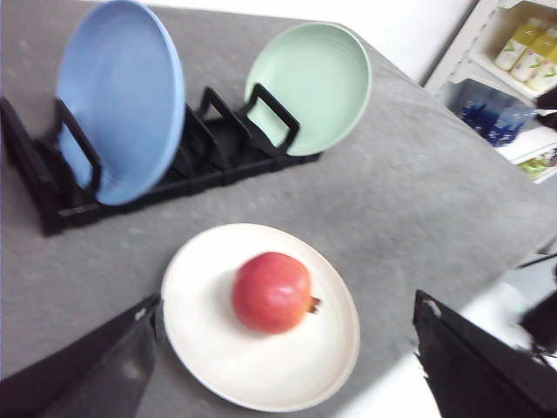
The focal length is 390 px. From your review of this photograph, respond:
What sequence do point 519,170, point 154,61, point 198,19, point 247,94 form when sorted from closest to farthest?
point 154,61, point 247,94, point 198,19, point 519,170

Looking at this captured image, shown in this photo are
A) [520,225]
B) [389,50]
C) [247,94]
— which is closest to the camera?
[247,94]

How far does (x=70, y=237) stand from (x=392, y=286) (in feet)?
1.254

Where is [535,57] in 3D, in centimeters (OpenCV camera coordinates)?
(91.0, -55.6, 146.6)

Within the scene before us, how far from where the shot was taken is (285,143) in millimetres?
574

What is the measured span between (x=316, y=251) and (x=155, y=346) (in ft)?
1.324

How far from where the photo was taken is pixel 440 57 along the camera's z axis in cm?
168.9

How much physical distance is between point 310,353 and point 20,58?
1.831 ft

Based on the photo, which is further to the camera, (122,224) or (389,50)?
(389,50)

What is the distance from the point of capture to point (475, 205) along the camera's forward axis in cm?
73.2

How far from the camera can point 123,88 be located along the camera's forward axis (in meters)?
0.431

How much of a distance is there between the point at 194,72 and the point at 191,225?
348 millimetres

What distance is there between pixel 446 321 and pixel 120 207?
399 mm

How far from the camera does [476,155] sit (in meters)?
0.880

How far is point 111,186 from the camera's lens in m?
0.425

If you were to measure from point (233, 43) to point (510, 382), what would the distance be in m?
0.852

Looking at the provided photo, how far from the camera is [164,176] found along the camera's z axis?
48.1cm

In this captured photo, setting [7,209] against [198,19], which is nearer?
[7,209]

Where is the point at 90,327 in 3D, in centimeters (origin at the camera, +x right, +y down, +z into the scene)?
(-17.6, 10.6, 35.1)

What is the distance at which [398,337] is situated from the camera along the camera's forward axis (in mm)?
466

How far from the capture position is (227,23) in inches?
34.69

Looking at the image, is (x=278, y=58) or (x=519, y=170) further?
(x=519, y=170)

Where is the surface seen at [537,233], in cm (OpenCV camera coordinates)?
(46.4, 4.8, 74.5)
